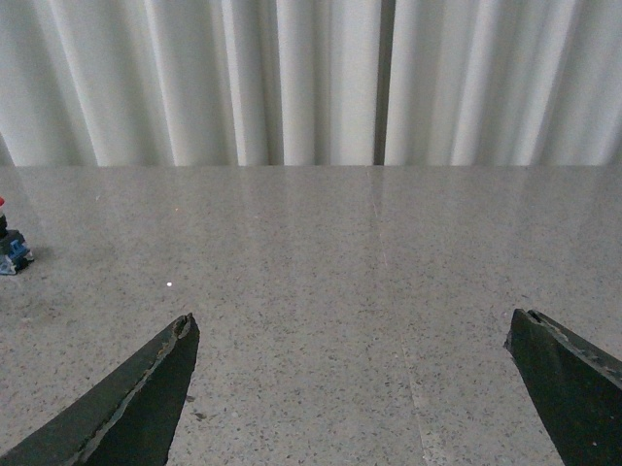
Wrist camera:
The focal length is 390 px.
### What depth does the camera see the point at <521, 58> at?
About 60.3 cm.

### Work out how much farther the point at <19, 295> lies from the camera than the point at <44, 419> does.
About 11.2 cm.

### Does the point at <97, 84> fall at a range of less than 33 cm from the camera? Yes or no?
No.

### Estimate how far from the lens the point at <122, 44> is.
About 62.2 cm.

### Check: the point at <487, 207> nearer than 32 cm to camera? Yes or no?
No.

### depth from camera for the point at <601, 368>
About 7.4 cm.

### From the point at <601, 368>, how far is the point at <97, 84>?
About 74.0 cm.

